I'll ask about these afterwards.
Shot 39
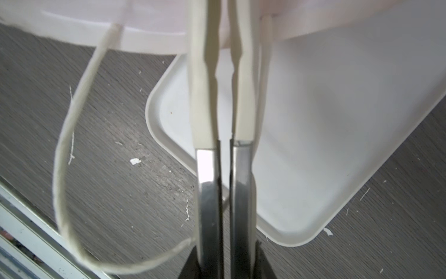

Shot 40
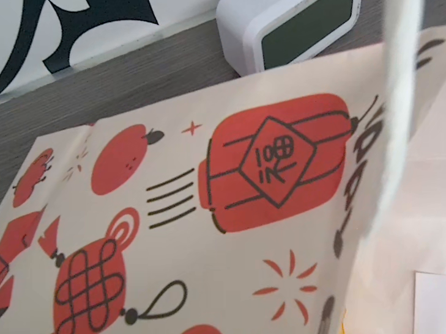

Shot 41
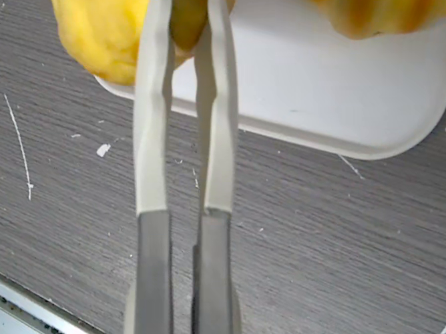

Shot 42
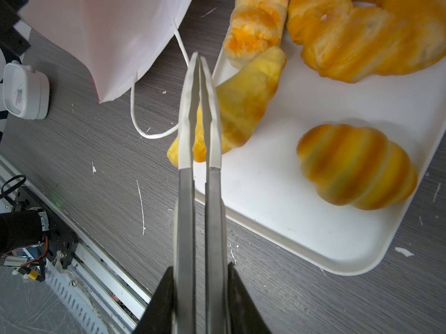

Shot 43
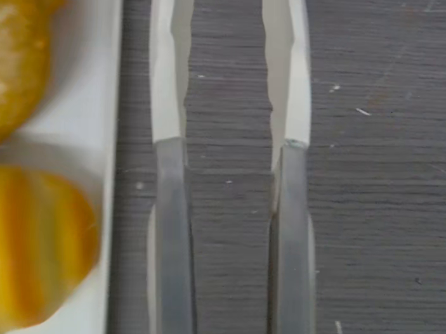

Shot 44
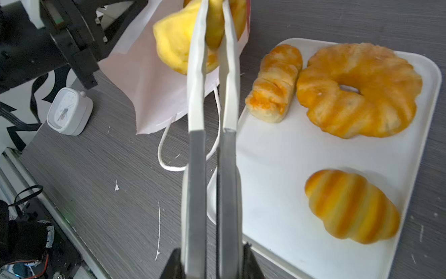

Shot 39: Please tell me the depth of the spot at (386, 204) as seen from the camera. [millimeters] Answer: About 220 mm.
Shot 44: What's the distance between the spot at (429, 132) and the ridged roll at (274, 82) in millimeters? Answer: Close to 192 mm.
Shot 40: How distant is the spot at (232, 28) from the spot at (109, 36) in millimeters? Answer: My estimate is 171 mm.
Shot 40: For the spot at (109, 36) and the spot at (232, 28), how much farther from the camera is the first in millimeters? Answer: Something like 119 mm.
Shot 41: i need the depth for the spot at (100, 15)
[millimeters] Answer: About 136 mm.
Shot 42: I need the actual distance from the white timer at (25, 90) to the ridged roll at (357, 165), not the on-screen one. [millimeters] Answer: It comes to 506 mm.
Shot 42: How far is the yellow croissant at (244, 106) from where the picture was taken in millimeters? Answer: About 173 mm.
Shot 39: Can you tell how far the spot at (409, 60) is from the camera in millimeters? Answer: Looks like 196 mm.
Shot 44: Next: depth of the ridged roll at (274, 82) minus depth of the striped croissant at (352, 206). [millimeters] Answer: It's 86 mm farther away.
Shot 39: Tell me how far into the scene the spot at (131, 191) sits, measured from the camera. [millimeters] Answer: Depth: 225 mm.
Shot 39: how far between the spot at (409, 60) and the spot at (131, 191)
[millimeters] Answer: It's about 318 mm.
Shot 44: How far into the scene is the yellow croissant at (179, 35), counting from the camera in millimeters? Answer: I'd estimate 131 mm.
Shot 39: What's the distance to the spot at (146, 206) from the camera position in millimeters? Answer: The spot at (146, 206) sits about 227 mm away.
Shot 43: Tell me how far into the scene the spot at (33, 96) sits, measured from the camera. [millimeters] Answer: It's about 183 mm away.
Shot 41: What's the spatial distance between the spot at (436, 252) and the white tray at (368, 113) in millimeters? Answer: Straight line: 79 mm.
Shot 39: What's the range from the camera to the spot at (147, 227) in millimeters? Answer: That's 230 mm.
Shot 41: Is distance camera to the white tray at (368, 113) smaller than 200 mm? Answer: No
